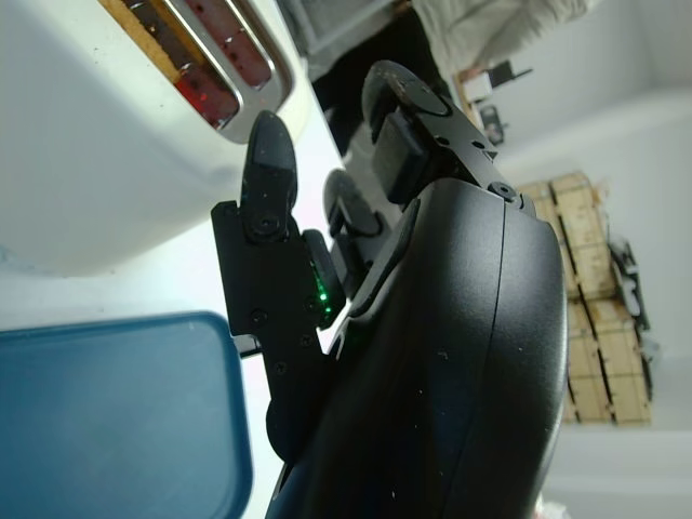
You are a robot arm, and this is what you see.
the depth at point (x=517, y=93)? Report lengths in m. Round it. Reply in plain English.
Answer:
3.1 metres.
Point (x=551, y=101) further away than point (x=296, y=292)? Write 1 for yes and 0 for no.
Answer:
1
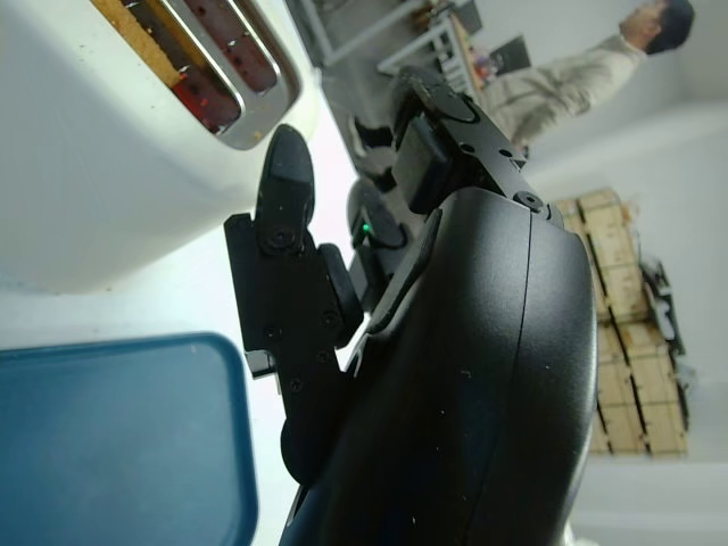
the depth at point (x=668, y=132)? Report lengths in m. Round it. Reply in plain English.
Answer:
2.8 metres.
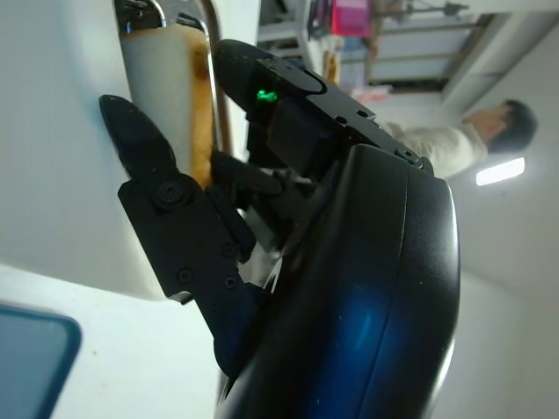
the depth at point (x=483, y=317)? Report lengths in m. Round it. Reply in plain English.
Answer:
3.1 metres.
